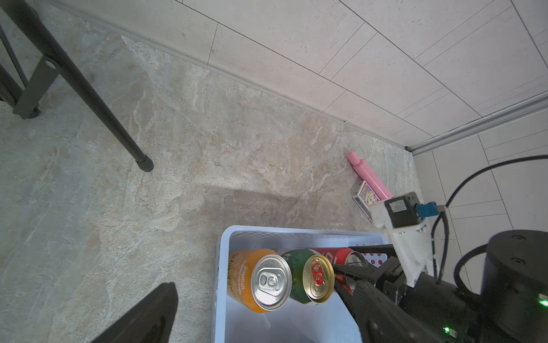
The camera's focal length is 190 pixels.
<question>Say how far the tool tip is from the orange can at 259,272. Use metres.</question>
<answer>0.12 metres</answer>
